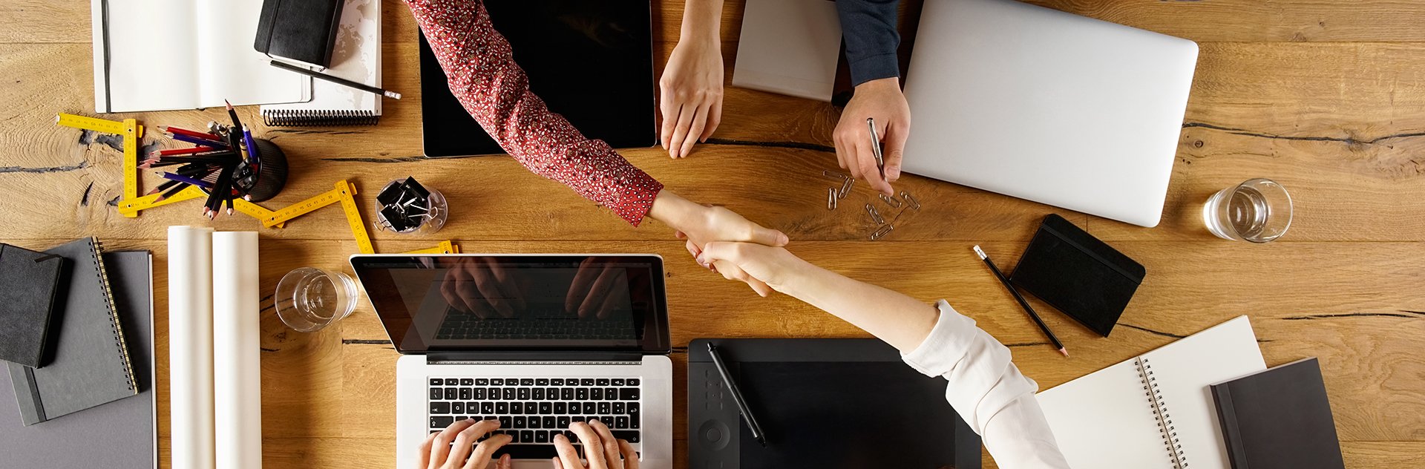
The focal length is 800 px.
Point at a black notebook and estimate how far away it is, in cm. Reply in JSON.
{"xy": [79, 345], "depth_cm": 104.4}
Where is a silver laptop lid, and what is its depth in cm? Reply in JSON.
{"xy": [519, 303], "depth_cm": 94.0}
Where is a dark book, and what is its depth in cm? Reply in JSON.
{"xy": [1078, 274], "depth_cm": 101.1}
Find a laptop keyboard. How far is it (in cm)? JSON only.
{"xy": [539, 407], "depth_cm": 100.8}
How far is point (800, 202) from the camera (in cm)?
103.5
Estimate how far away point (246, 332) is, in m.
1.012
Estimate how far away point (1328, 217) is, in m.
1.032
